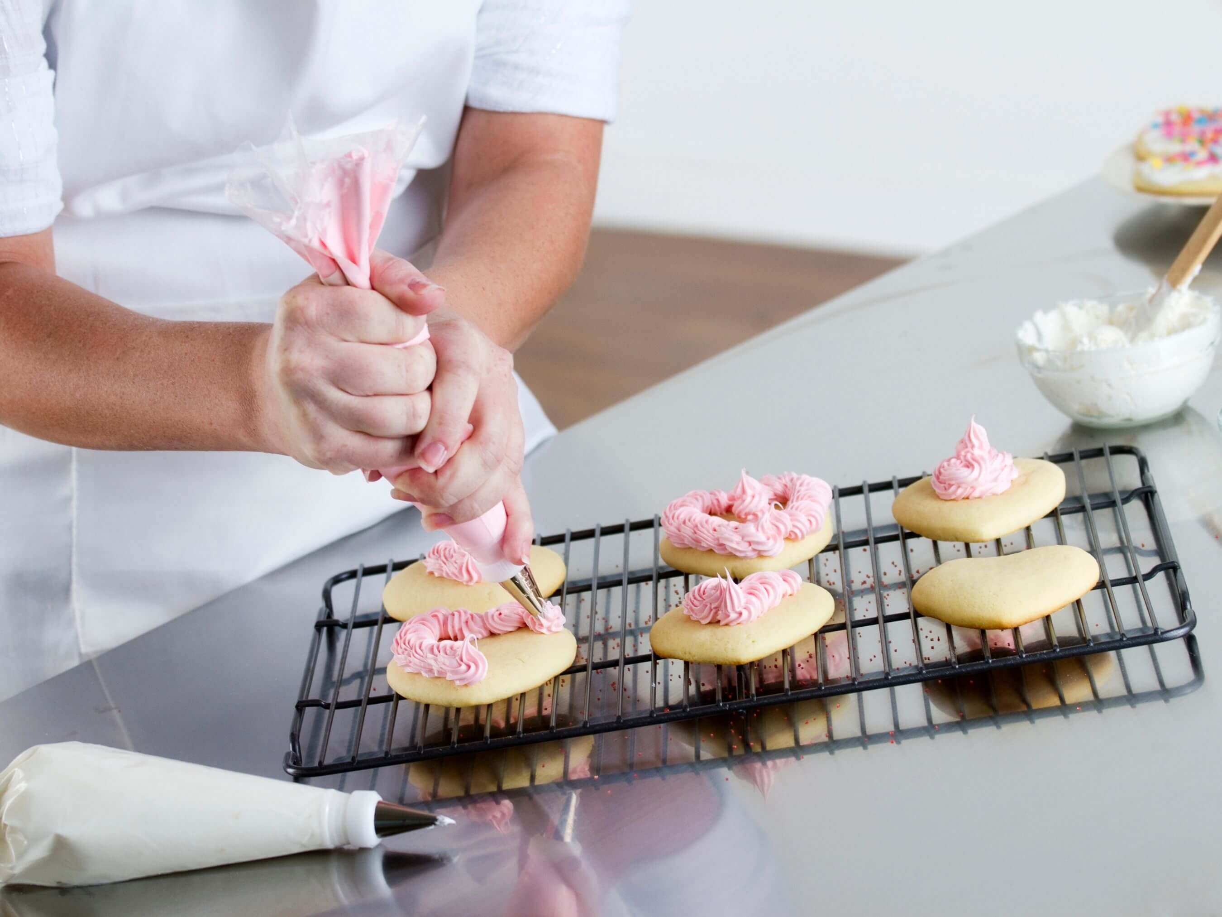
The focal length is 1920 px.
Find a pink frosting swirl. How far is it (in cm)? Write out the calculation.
Pixel: (460, 636)
Opposite edges: (395, 657), (564, 613)
Apparent size = √((564 - 395)² + (657 - 613)²) = 175 px
Actual size ≈ 8.7 cm
Distance from the camera = focal length · actual size / apparent size = 1920 · 8.7 / 175 = 95.5 cm
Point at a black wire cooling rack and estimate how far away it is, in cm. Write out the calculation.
Pixel: (798, 673)
Opposite edges: (297, 709), (1171, 550)
Apparent size = √((1171 - 297)² + (709 - 550)²) = 888 px
Actual size ≈ 44.0 cm
Distance from the camera = focal length · actual size / apparent size = 1920 · 44.0 / 888 = 95.1 cm
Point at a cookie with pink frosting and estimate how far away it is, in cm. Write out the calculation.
Pixel: (477, 654)
Opposite edges: (386, 666), (575, 640)
Apparent size = √((575 - 386)² + (666 - 640)²) = 191 px
Actual size ≈ 9.4 cm
Distance from the camera = focal length · actual size / apparent size = 1920 · 9.4 / 191 = 94.5 cm
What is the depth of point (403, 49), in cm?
111.5
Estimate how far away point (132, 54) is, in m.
1.057
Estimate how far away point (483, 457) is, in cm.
85.6
